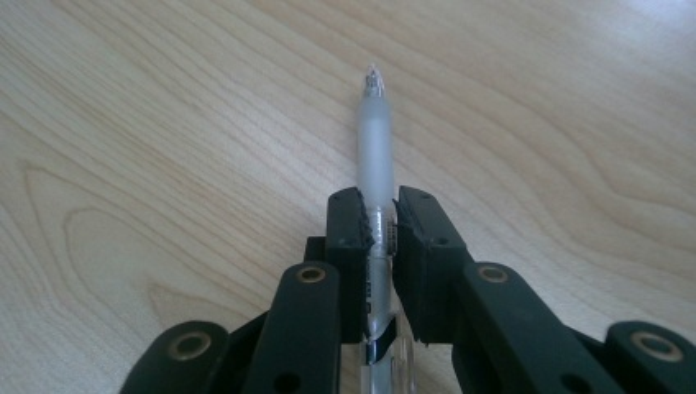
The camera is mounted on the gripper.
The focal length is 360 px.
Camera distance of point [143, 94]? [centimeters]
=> Around 14.2 centimeters.
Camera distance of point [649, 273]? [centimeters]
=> Around 11.3 centimeters.
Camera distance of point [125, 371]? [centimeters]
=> Around 10.5 centimeters.
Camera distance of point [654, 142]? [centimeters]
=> Around 13.0 centimeters.
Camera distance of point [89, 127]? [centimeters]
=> Around 13.7 centimeters.
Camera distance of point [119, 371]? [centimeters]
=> Around 10.5 centimeters.
